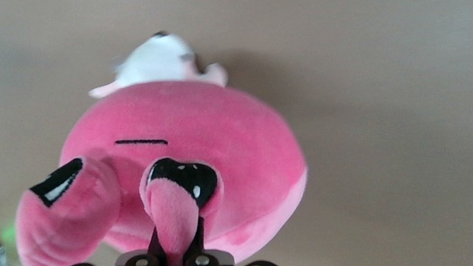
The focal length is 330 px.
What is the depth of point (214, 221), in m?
0.155
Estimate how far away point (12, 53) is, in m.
0.712
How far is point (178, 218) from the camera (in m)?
0.134
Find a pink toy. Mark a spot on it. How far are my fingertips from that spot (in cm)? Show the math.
Where the fingertips would meet: at (180, 234), depth ≈ 16.4 cm
Pink toy: at (245, 168), depth ≈ 19.4 cm
Ahead = object depth - fingertip depth = 19.4 - 16.4 = 3.0 cm
Right of the fingertips ≈ 3.6 cm
Down from the fingertips ≈ -2.8 cm
Total distance = √(ahead² + right² + down²) = √(3.0² + 3.6² + (-2.8)²) = 5.5 cm
